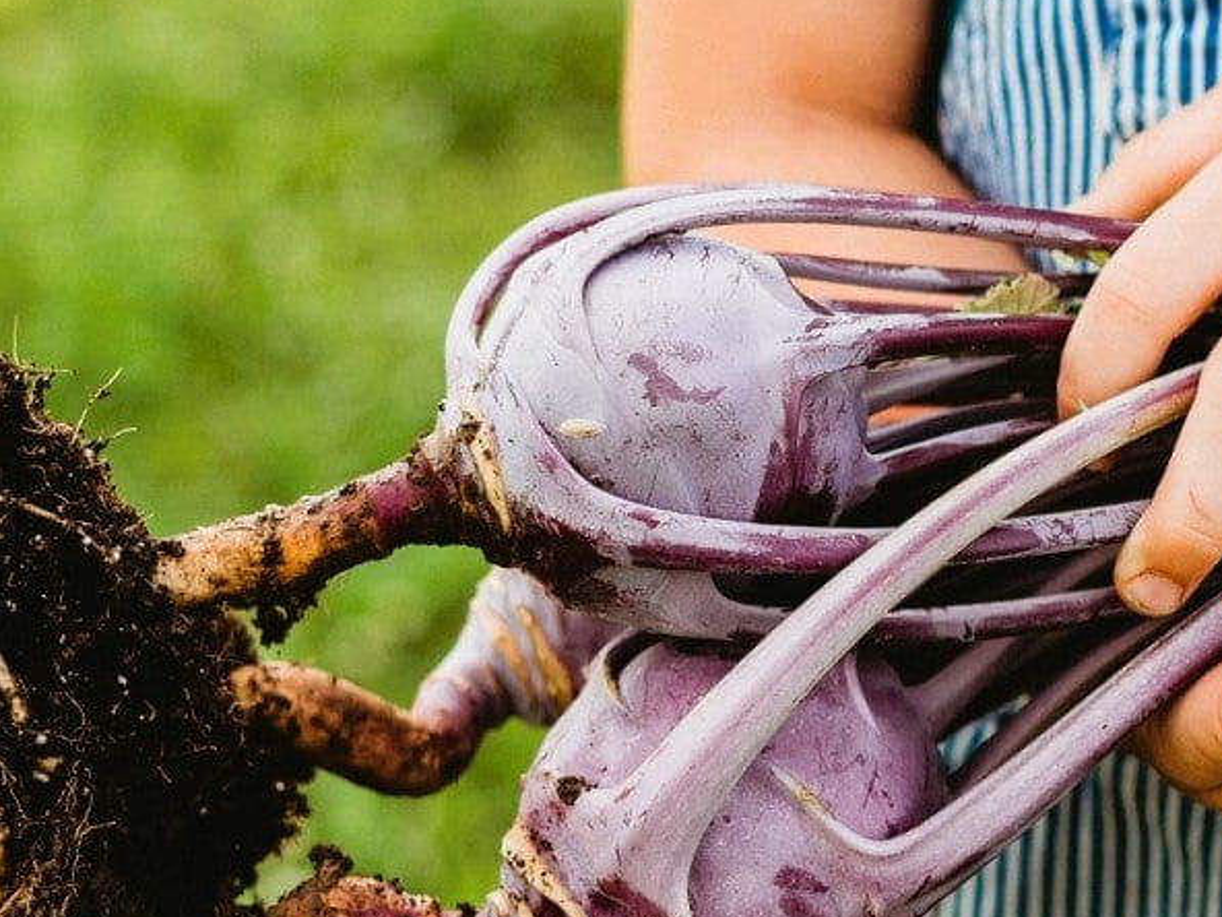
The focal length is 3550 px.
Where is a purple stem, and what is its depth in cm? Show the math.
Position in the image: (855, 610)
Edges: (628, 818), (1200, 372)
Size in pixels = √((1200 - 628)² + (818 - 372)²) = 725 px
Actual size ≈ 10.7 cm
Distance = focal length × actual size / size in pixels = 3550 × 10.7 / 725 = 52.4 cm
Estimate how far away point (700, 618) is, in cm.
53.9
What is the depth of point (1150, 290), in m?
0.539
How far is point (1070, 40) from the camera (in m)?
0.603
